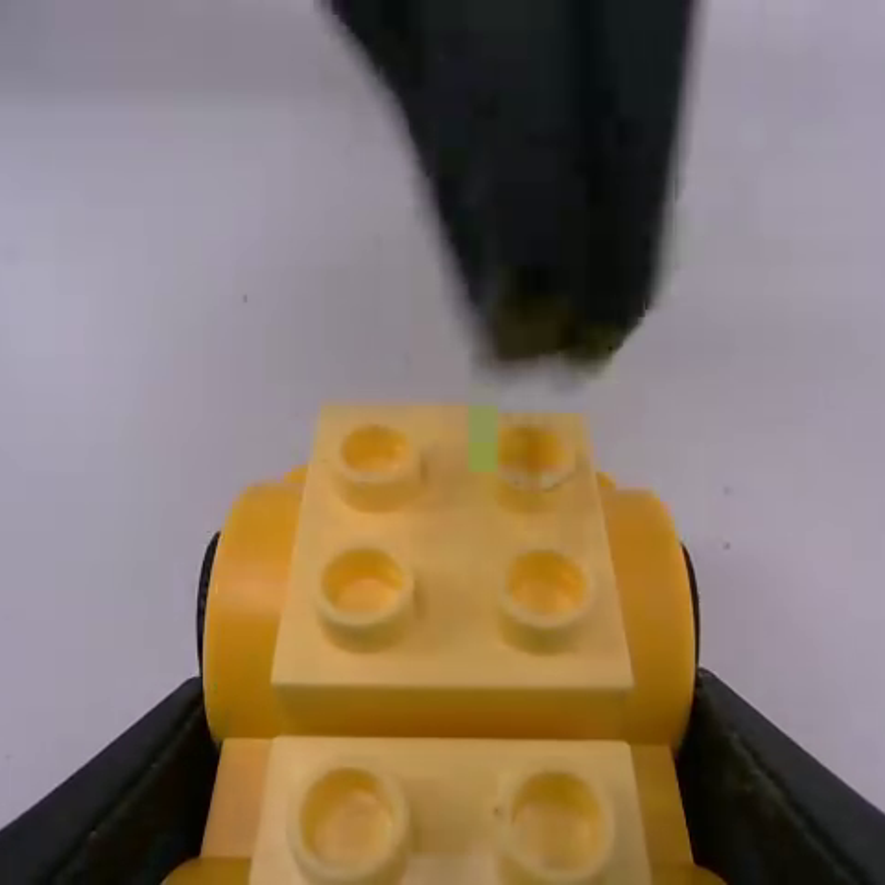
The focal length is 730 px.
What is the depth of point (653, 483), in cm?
13.1
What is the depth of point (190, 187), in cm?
19.5
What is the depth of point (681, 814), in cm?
6.3
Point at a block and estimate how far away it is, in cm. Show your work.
Location: (358, 810)
Endpoints: (260, 811), (640, 811)
Size in pixels = 640 - 260 = 380 px
Physical size ≈ 3.1 cm
Depth = focal length × physical size / size in pixels = 730 × 3.1 / 380 = 6.0 cm
